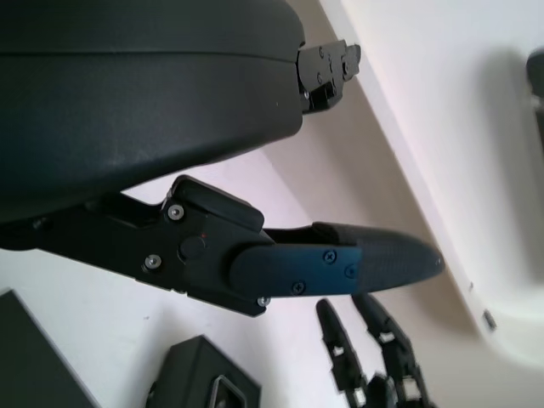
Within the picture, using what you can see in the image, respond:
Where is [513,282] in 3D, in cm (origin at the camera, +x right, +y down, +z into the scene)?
(47.5, 16.0, 64.6)

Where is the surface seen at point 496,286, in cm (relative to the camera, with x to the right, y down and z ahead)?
(44.5, 16.8, 65.2)

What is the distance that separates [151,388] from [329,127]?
1.362ft

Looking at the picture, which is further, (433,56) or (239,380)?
(433,56)

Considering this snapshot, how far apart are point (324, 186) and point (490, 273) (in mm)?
378

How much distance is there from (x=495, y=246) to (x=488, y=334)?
212 millimetres

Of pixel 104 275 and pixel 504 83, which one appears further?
pixel 504 83

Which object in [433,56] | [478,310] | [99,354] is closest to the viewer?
[99,354]

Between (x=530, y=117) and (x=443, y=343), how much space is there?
501 mm

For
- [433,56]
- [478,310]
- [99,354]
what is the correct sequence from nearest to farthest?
[99,354], [433,56], [478,310]

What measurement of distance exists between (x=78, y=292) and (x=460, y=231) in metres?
0.604

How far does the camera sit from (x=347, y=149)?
0.530 metres

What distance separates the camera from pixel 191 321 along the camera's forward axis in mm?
280

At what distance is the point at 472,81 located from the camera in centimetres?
47.2

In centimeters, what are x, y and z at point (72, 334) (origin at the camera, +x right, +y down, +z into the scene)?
(-11.7, 7.9, 19.5)

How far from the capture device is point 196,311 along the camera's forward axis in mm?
289

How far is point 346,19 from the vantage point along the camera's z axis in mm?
427

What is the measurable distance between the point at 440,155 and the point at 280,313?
0.357 meters

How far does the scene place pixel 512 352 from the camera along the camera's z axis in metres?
0.739

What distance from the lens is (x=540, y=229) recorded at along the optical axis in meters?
0.584

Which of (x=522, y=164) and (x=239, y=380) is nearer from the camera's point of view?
(x=239, y=380)

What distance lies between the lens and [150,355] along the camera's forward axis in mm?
236

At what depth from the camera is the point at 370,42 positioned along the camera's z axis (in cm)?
45.6
